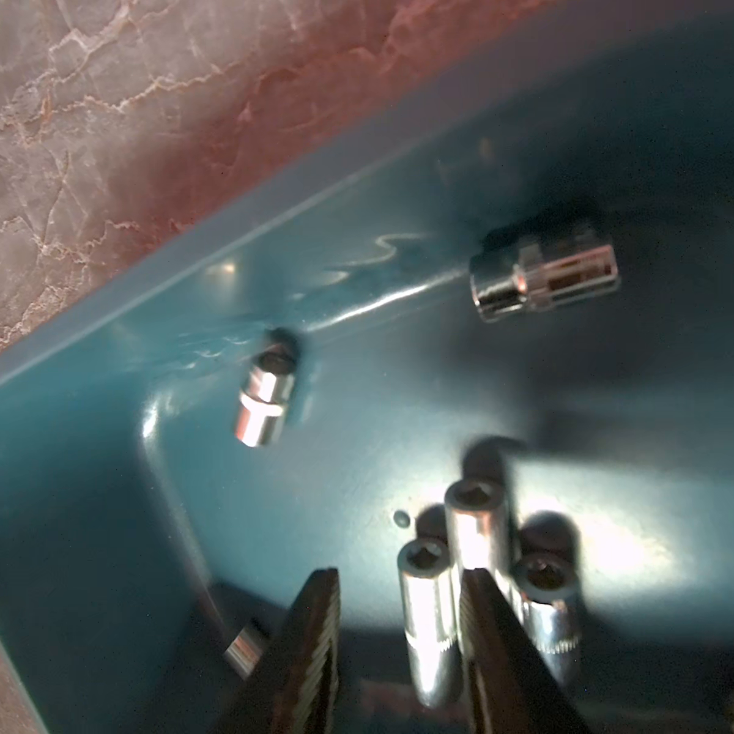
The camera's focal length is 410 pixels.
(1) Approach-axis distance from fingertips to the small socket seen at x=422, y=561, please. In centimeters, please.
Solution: about 2.3 centimeters
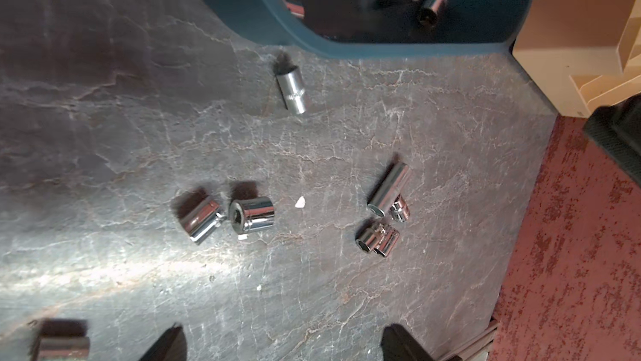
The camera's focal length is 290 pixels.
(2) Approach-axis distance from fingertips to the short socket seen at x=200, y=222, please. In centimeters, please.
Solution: about 6.2 centimeters
